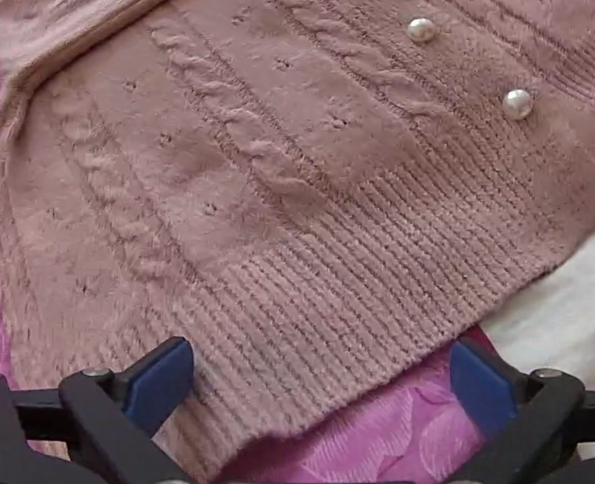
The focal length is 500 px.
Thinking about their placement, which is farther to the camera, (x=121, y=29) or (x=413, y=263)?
(x=121, y=29)

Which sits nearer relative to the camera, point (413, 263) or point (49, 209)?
point (413, 263)

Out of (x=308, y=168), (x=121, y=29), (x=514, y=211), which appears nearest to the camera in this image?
(x=514, y=211)

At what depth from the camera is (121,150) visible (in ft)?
0.757

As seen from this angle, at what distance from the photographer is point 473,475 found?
0.064 m

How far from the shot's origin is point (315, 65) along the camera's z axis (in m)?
0.224

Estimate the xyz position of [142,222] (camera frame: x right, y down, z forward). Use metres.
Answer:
(-0.067, -0.008, 0.207)

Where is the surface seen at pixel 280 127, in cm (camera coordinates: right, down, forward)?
(-0.7, -5.0, 21.3)

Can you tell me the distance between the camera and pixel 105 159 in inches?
9.08

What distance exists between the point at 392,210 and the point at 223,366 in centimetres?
8.6

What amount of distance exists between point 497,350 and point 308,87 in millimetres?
140

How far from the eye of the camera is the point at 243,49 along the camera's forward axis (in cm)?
24.1

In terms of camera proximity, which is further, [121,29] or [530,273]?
[121,29]

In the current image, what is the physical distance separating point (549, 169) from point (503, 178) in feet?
0.065

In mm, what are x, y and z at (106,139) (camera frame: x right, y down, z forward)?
(-98, -51, 236)

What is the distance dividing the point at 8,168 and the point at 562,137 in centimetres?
27.4

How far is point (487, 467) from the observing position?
0.213 feet

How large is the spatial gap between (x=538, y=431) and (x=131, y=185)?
0.643ft

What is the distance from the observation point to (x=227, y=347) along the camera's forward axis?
0.174 metres

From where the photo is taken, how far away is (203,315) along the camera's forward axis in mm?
182

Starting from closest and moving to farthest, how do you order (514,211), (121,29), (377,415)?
(377,415)
(514,211)
(121,29)

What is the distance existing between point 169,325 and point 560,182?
0.161 metres

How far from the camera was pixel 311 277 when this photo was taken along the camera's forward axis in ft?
0.597
